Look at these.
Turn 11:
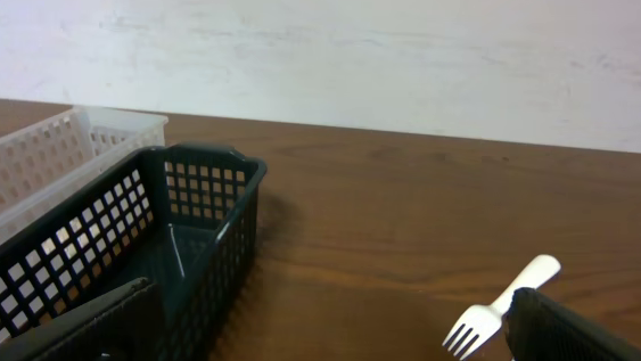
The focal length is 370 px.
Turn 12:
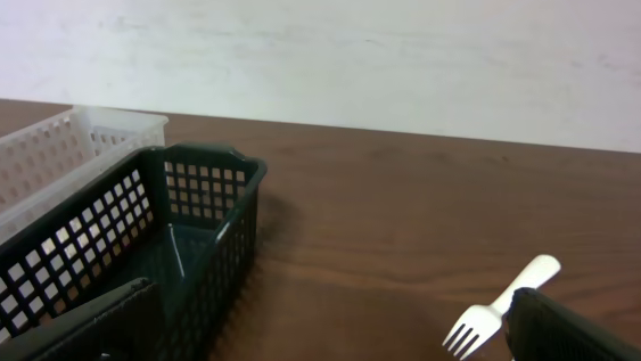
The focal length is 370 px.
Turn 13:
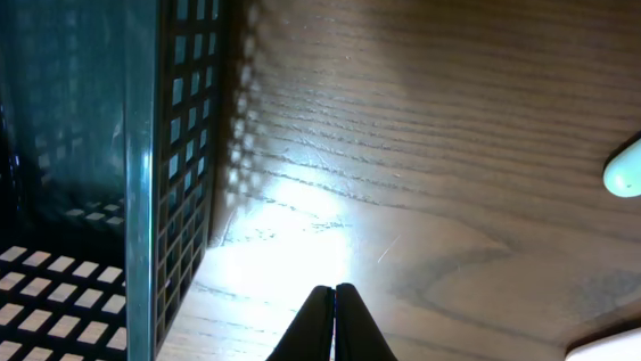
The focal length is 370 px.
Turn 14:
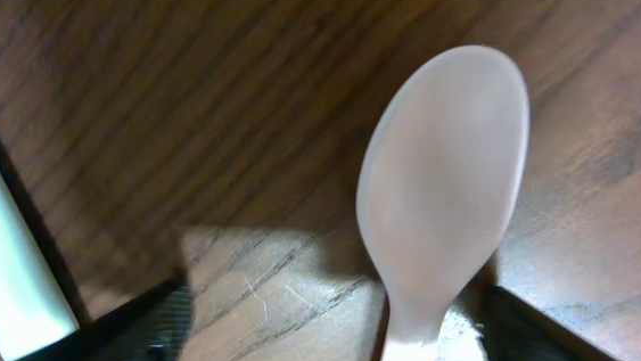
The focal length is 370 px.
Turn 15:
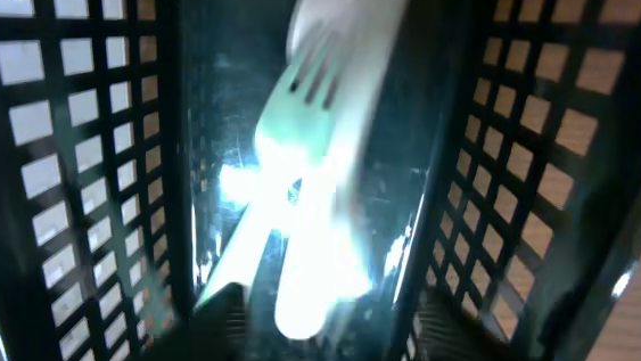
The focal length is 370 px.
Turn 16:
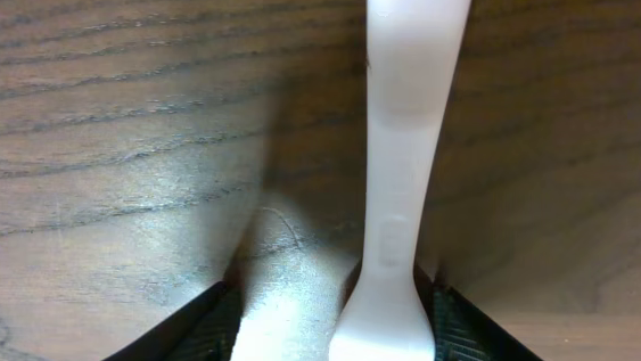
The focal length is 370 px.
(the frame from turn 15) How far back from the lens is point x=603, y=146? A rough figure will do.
66 mm.
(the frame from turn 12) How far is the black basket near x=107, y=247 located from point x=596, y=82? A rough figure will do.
635 mm.
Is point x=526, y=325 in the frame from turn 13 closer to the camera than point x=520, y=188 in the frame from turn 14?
No.
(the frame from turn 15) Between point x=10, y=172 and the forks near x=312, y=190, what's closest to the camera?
Point x=10, y=172.
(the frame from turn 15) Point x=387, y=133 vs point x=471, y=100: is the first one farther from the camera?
Yes.
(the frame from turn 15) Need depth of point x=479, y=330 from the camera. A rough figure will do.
70 mm.
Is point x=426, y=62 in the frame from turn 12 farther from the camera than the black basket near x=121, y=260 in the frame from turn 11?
Yes.
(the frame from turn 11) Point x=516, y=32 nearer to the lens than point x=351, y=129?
Yes.
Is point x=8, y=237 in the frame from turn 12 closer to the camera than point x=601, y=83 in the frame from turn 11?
Yes.
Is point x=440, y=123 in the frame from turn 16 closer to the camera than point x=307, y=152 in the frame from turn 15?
Yes.
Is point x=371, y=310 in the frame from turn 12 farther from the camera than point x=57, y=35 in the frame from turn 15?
Yes.
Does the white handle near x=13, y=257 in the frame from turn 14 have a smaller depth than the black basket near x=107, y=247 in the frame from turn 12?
Yes.
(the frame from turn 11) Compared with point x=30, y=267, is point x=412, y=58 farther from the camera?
Yes.
